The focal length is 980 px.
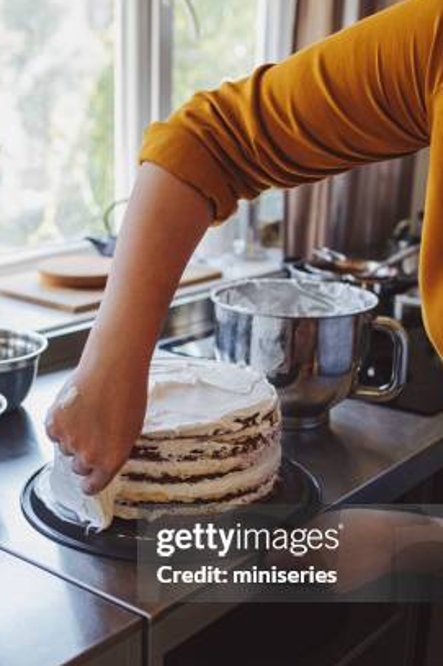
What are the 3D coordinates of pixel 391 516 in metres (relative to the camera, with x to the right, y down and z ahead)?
(0.20, 0.22, 1.14)

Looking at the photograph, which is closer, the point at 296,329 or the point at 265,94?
the point at 265,94

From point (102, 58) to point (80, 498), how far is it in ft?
4.34

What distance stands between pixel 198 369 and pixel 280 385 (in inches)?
7.1

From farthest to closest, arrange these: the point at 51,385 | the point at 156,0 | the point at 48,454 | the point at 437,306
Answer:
the point at 156,0 > the point at 51,385 > the point at 48,454 > the point at 437,306

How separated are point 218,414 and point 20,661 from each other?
13.2 inches

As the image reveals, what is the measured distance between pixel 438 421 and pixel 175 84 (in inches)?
44.2

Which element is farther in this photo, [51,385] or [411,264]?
[411,264]

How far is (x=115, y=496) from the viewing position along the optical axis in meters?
0.98

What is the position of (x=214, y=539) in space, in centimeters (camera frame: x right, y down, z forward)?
(-1, 21, 98)

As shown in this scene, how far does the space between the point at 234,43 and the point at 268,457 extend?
4.97 feet

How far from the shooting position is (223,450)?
1001 millimetres

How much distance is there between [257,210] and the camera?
7.24 ft

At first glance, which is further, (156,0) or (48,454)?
(156,0)

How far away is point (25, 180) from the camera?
1.96m

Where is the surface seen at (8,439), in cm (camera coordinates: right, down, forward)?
(-27, 14, 125)

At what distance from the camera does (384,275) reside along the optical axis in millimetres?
1936

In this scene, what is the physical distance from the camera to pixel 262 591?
996mm

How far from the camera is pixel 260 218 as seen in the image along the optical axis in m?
2.25

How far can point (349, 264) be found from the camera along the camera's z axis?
2.00 m

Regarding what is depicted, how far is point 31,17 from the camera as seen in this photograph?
6.24 feet

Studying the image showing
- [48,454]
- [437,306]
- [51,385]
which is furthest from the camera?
[51,385]

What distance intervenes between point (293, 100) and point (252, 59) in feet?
4.86
